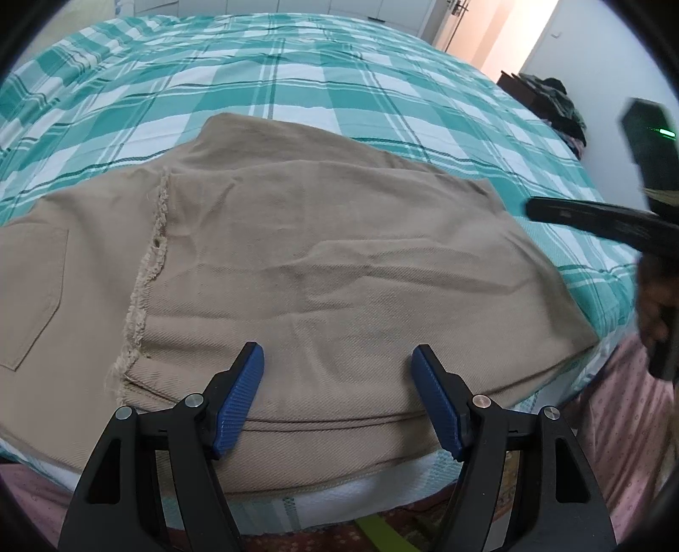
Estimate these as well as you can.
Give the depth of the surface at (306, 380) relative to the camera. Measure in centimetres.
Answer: 10.8 centimetres
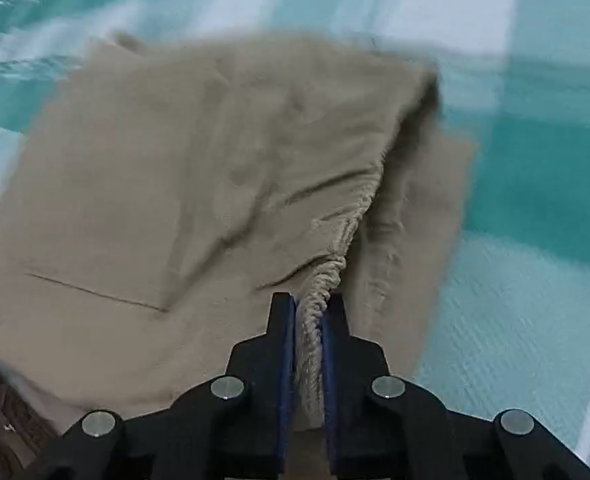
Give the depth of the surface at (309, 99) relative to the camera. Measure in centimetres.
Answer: 15.6 centimetres
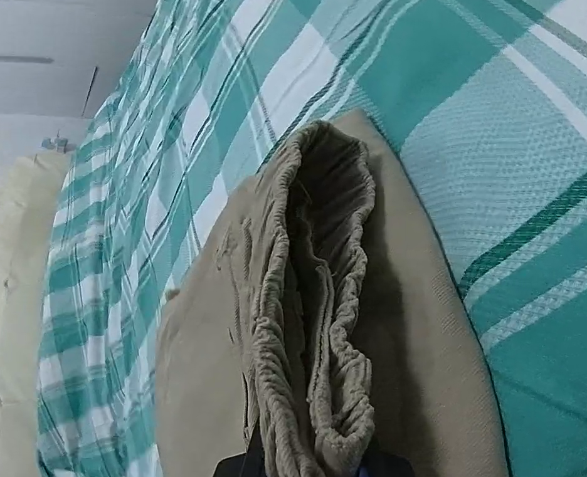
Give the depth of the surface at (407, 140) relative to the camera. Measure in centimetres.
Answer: 16.9 centimetres
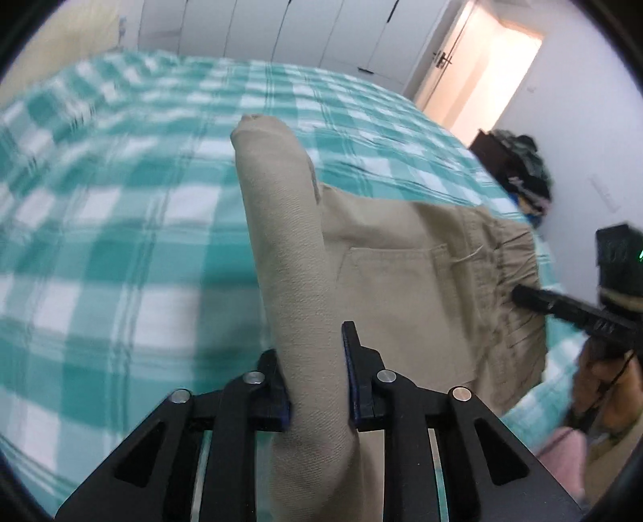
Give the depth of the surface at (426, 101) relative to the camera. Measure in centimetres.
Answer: 197.7 centimetres
